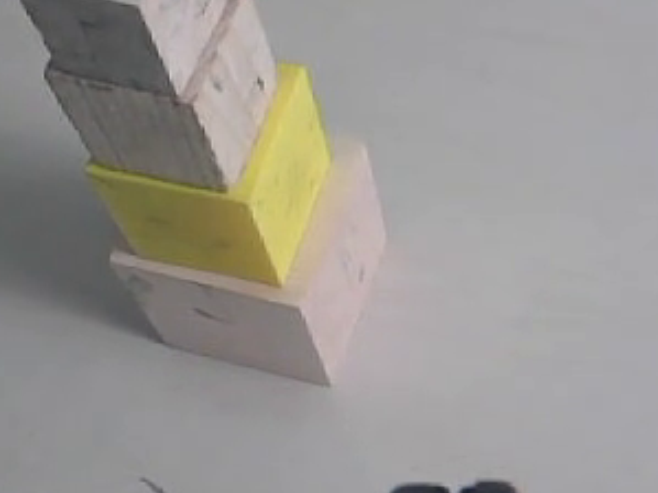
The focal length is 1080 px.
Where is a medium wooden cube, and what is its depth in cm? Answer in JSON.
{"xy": [196, 139], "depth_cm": 33.4}
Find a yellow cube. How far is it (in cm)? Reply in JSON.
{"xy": [240, 229], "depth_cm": 37.5}
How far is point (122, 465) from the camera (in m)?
0.47
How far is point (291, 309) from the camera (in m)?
0.41
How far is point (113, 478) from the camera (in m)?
0.46
